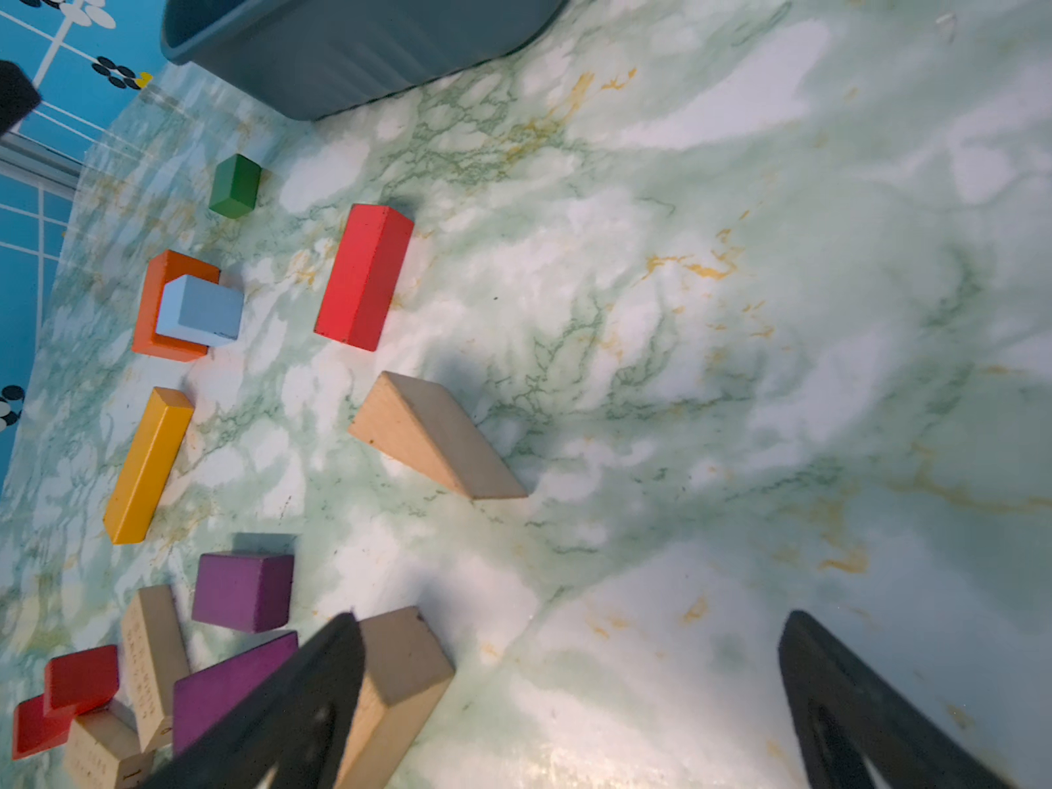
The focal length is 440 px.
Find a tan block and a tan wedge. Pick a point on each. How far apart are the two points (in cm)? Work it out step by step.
Tan block: pixel (407, 674), depth ≈ 13.7 cm
Tan wedge: pixel (429, 436), depth ≈ 13.5 cm
Offset in the image plane ≈ 7.0 cm
Depth offset = 13.7 − 13.5 = 0.2 cm
Straight-line distance = √(offset in the image plane² + depth offset²) = √(7.0² + 0.2²) = 7.0 cm
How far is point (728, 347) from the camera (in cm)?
12.6
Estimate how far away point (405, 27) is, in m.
0.179
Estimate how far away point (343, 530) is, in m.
0.189
